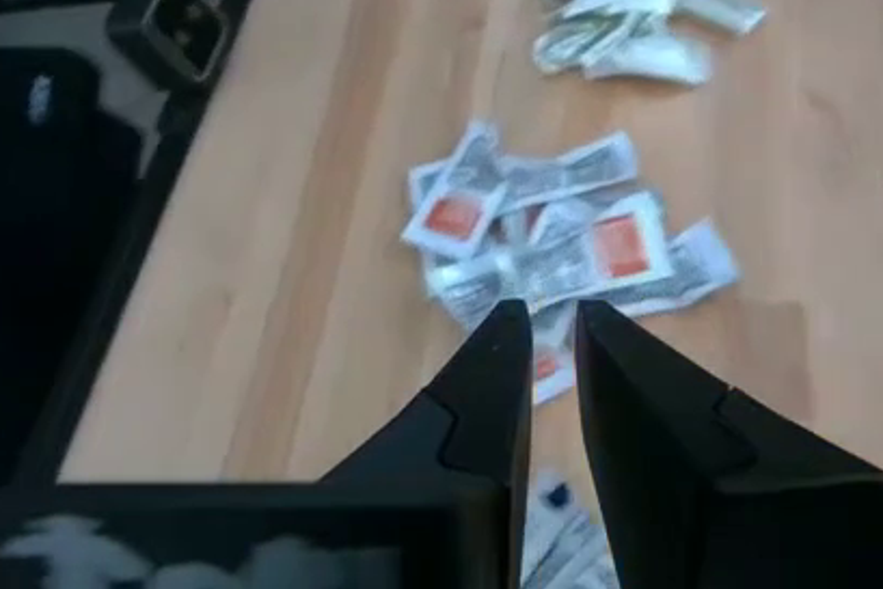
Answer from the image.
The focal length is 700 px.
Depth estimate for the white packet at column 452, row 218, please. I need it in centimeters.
approximately 28 cm
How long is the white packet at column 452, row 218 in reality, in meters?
approximately 0.05 m
